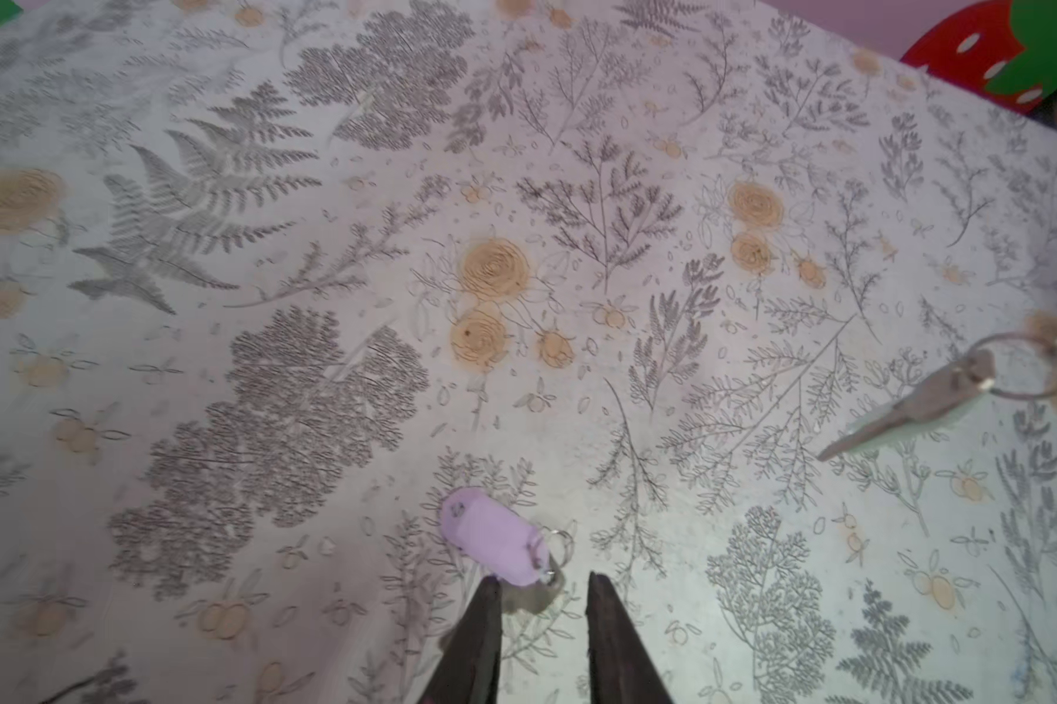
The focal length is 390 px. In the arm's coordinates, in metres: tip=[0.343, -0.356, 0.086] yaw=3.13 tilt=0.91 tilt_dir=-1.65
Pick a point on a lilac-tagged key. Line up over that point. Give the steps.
Lilac-tagged key: pixel (488, 536)
Where the gripper would land: (528, 587)
Error right in the picture ≈ -0.017 m
Error up in the picture ≈ 0.018 m
Picture right, in the arm's axes = (cos(yaw), sin(yaw)) = (cos(3.13), sin(3.13)) = (-1.000, 0.012)
Picture up, in the arm's axes = (-sin(yaw), cos(yaw)) = (-0.012, -1.000)
Move = error right · picture right + error up · picture up = -0.017 · (-1.000, 0.012) + 0.018 · (-0.012, -1.000) = (0.017, -0.018) m
New position = tip + move = (0.343, -0.356) + (0.017, -0.018) = (0.360, -0.374) m
Length of the move = √(0.017² + (-0.018)²) = 0.025 m
Lined up before the move (within 0.02 m)? 0.025 ≥ 0.02, so no
